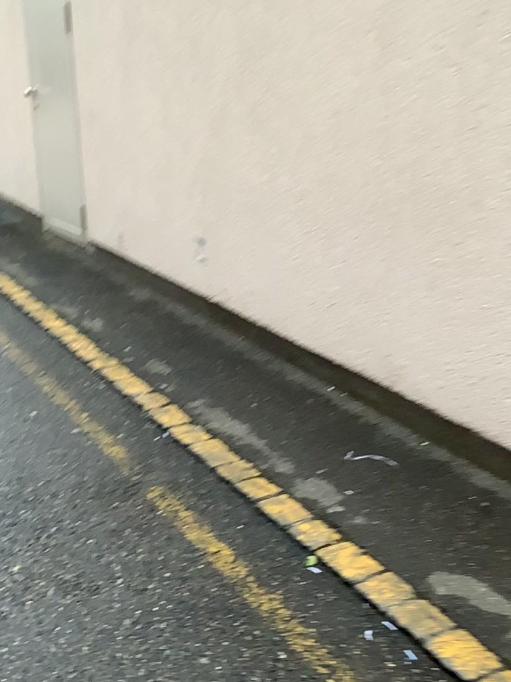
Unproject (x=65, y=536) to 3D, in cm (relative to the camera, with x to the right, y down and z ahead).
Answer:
(-58, 59, 299)

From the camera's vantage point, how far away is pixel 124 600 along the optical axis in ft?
8.67

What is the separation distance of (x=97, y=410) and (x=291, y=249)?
3.54 feet

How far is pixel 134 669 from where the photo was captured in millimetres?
2342

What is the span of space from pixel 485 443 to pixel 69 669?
162cm

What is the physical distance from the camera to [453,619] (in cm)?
251

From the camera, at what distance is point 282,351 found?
4.55 m

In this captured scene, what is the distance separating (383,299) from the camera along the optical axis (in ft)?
12.1

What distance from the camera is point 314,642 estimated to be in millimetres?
2463

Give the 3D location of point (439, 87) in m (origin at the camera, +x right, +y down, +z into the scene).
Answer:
(0.60, -0.83, 3.22)

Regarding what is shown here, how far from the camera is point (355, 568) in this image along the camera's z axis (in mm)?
2787

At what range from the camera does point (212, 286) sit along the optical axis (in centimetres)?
497

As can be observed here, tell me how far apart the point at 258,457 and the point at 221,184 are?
5.70 ft

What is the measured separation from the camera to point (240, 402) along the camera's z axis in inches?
158

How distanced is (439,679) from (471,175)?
1.58 m

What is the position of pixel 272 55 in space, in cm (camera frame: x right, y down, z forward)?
(7, -122, 417)
